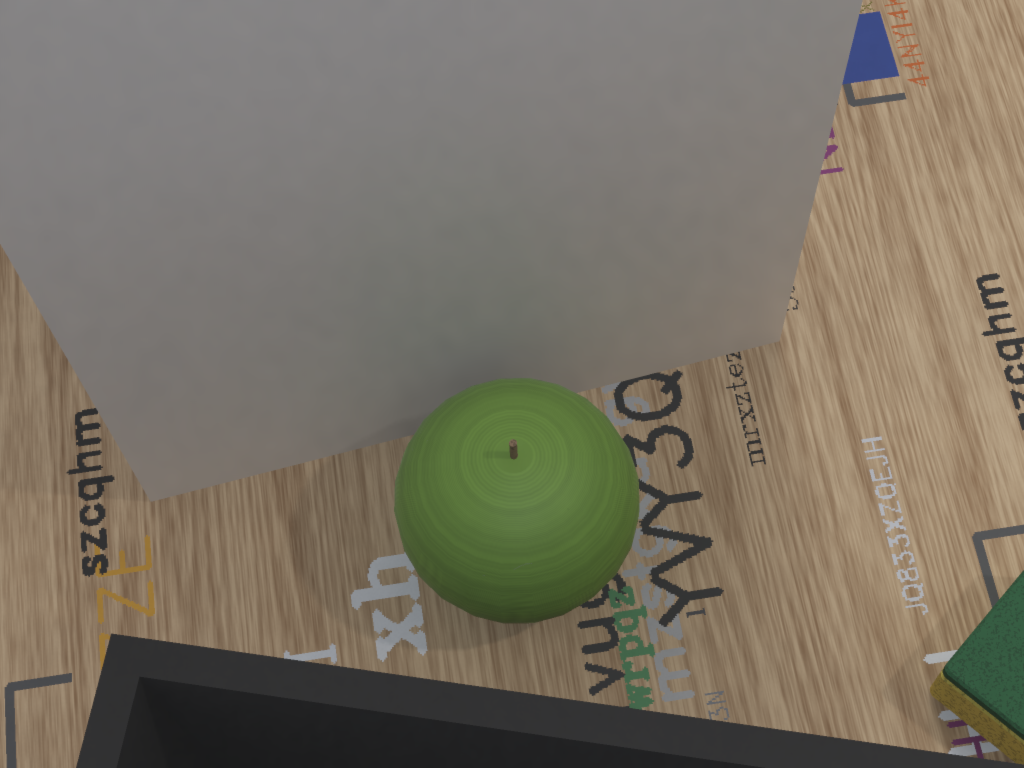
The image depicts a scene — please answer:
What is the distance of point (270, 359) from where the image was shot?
0.560 metres

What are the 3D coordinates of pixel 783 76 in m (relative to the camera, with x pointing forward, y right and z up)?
(0.492, 0.077, 0.087)

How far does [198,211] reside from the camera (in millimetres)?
474

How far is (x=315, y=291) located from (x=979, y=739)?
0.880 feet

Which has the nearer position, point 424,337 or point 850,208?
point 424,337

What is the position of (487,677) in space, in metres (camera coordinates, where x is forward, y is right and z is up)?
(0.599, -0.008, -0.101)

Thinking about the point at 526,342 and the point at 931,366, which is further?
the point at 931,366

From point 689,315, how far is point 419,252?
0.415ft

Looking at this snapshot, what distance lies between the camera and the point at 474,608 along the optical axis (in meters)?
0.568

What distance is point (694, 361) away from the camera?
64.8cm

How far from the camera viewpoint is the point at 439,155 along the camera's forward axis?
0.481 m

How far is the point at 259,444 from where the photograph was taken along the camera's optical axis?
613 millimetres

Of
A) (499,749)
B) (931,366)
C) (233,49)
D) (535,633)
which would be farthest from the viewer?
(931,366)

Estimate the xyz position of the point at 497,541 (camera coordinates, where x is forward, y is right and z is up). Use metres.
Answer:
(0.548, -0.005, -0.050)

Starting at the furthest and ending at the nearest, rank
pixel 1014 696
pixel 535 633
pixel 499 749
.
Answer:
pixel 535 633
pixel 1014 696
pixel 499 749

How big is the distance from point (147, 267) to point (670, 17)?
0.162 meters

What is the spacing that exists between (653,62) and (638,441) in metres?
0.199

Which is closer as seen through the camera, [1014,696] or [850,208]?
[1014,696]

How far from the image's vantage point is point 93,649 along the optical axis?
1.993 feet

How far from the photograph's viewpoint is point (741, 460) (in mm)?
631

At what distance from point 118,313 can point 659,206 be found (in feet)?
0.548

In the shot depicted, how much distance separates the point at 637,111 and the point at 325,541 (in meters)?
0.215

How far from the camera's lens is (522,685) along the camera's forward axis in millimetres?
598
